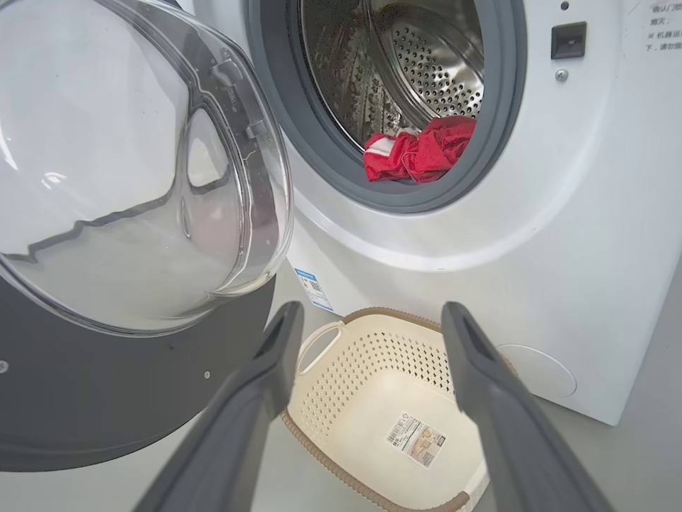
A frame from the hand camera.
Which is at a greater distance from the camera, the surface at 67,354 or the basket at 362,370?
Options: the surface at 67,354 | the basket at 362,370
the basket at 362,370
Which is closer to where the photo was taken from, the surface at 15,349 or the surface at 378,234?
Options: the surface at 378,234 | the surface at 15,349
the surface at 15,349
how far the basket at 362,370 from the surface at 543,131
Options: 71.5 centimetres | 45.7 centimetres | 18.6 centimetres | 29.2 centimetres
45.7 centimetres
How far is the surface at 378,234 from the surface at 11,444?
Options: 21.5 centimetres | 41.7 centimetres | 80.7 centimetres | 11.1 centimetres
41.7 centimetres
Along the viewing direction, how far away is the surface at 11,444?
Options: 28.8 centimetres | 19.7 centimetres
19.7 centimetres
how far away is the surface at 349,146 from the camera in this shot
Options: 35.7 centimetres | 24.2 centimetres | 52.7 centimetres
52.7 centimetres
The surface at 543,131 nearer to the lens than the surface at 258,148?
Options: No | Yes
Yes
